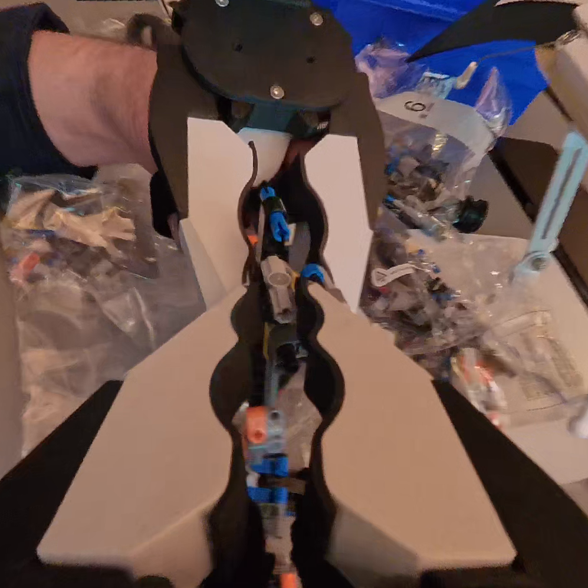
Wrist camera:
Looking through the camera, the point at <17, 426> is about 25.0cm away.
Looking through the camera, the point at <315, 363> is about 10.3cm away.
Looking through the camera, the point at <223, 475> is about 7.2cm away.
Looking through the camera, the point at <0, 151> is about 31.1cm away.
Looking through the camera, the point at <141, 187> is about 38.6cm away.
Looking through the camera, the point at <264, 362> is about 14.9cm away.
